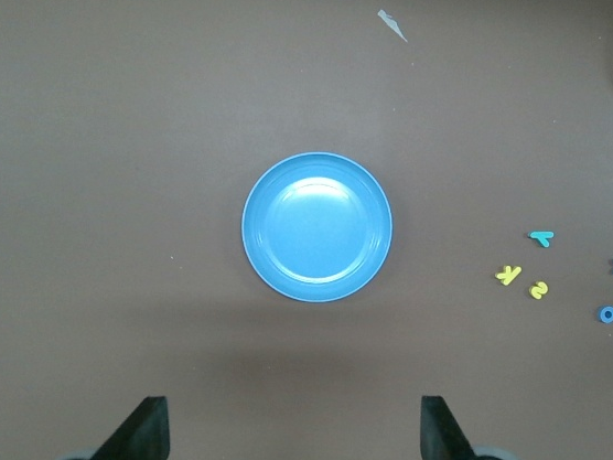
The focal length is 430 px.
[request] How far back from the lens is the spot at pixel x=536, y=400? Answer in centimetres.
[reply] 61 centimetres
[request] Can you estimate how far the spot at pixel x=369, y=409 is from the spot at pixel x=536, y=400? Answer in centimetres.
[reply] 25 centimetres
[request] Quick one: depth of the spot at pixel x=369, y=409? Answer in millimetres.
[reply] 604 millimetres
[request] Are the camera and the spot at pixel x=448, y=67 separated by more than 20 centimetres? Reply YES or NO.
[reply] YES
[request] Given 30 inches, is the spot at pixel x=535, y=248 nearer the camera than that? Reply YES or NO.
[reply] YES
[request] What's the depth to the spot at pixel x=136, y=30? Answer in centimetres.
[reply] 57 centimetres
